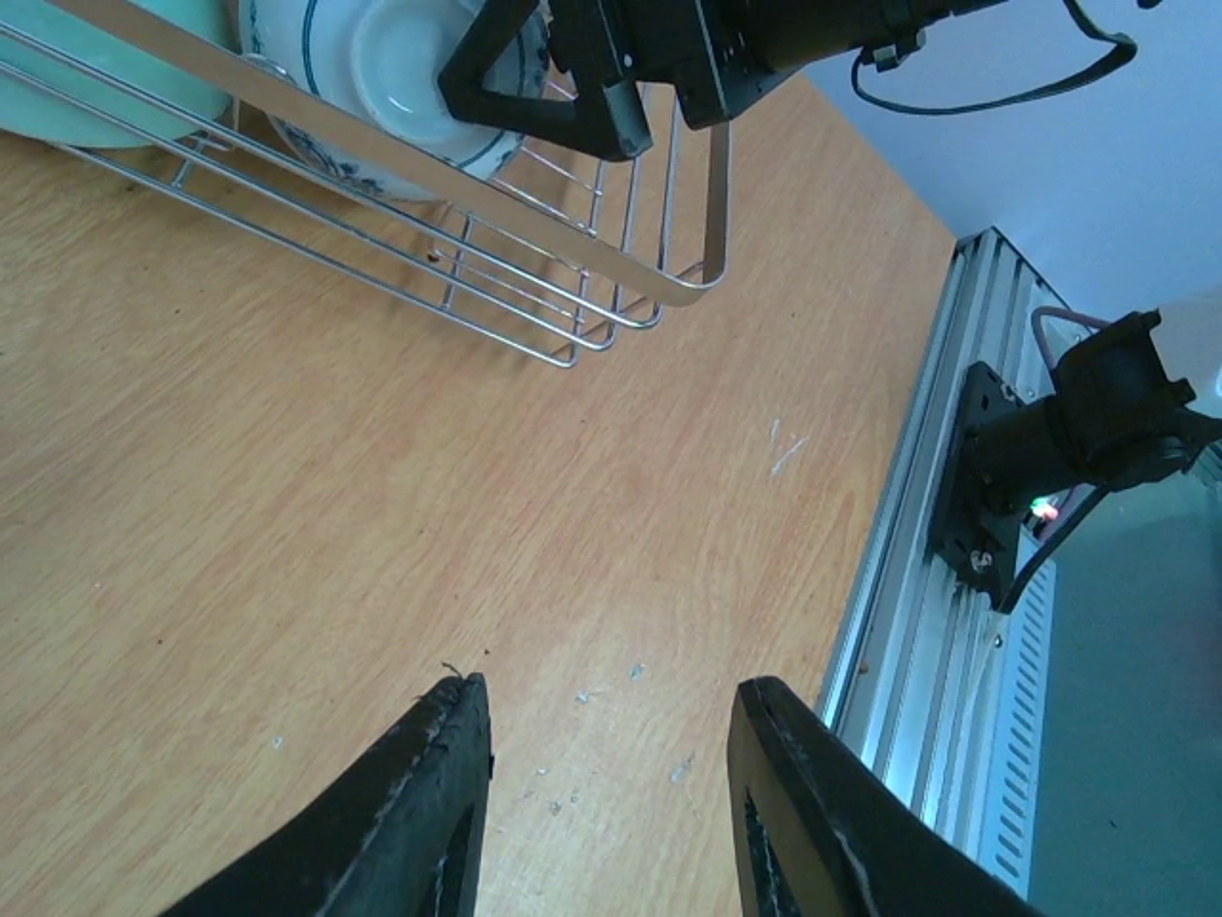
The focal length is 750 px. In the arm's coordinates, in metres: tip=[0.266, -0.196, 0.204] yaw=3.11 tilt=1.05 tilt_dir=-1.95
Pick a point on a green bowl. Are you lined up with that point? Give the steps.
Green bowl: at (31, 113)
Where the gripper would land, going straight down: (305, 799)
Error right in the picture ≈ -0.139 m
Error up in the picture ≈ 0.205 m
Picture right, in the arm's axes = (cos(yaw), sin(yaw)) = (cos(3.11), sin(3.11)) = (-1.000, 0.032)
Picture up, in the arm's axes = (-sin(yaw), cos(yaw)) = (-0.032, -1.000)
Move = error right × picture right + error up × picture up = -0.139 × (-1.000, 0.032) + 0.205 × (-0.032, -1.000) = (0.132, -0.209) m
New position = tip + move = (0.266, -0.196) + (0.132, -0.209) = (0.398, -0.405) m
Length of the move = √(0.132² + (-0.209)²) = 0.247 m
Lined up (within 0.02 m)? 0.247 ≥ 0.02, so no
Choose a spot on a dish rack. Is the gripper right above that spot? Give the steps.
Dish rack: at (562, 247)
Where the gripper would land, going straight down: (305, 799)
Error right in the picture ≈ 0.033 m
Error up in the picture ≈ 0.173 m
Picture right, in the arm's axes = (cos(yaw), sin(yaw)) = (cos(3.11), sin(3.11)) = (-1.000, 0.032)
Picture up, in the arm's axes = (-sin(yaw), cos(yaw)) = (-0.032, -1.000)
Move = error right × picture right + error up × picture up = 0.033 × (-1.000, 0.032) + 0.173 × (-0.032, -1.000) = (-0.039, -0.172) m
New position = tip + move = (0.266, -0.196) + (-0.039, -0.172) = (0.227, -0.368) m
Length of the move = √((-0.039)² + (-0.172)²) = 0.176 m
Lined up (within 0.02 m)? 0.176 ≥ 0.02, so no
